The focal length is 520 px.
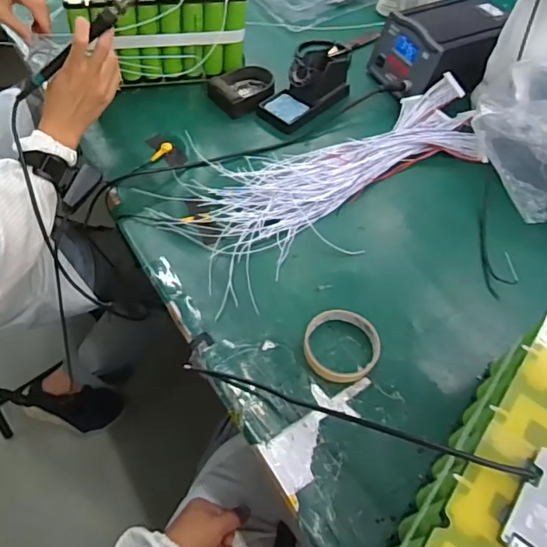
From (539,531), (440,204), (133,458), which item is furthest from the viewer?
(133,458)

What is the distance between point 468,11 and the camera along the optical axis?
811 mm

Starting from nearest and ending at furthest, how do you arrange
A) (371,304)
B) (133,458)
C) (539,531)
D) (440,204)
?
(539,531), (371,304), (440,204), (133,458)

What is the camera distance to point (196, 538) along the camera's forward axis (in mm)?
616

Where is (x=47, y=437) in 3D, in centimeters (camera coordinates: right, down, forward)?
(-53.0, 38.1, 120.1)

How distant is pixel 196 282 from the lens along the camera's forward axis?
25.05 inches

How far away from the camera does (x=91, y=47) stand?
0.624 m

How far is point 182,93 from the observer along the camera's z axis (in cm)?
84.9

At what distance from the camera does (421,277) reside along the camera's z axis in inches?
26.95

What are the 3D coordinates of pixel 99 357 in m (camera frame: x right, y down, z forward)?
(-0.362, 0.175, 1.071)

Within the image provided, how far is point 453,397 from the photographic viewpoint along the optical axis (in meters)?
0.585

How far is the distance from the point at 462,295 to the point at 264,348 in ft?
0.852

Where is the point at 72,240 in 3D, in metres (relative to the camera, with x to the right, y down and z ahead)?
(-0.359, -0.059, 0.904)

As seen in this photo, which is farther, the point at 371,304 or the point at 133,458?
the point at 133,458

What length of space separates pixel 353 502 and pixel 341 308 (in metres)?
0.213

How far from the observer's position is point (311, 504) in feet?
1.699

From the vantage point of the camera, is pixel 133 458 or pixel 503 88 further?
pixel 133 458

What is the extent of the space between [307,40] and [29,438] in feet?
3.483

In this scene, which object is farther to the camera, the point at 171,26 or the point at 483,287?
the point at 171,26

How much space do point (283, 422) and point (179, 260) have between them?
9.27 inches

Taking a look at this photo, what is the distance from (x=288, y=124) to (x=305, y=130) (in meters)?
0.029

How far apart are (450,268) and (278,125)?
324 mm

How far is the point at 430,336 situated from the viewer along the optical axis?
62.0 centimetres
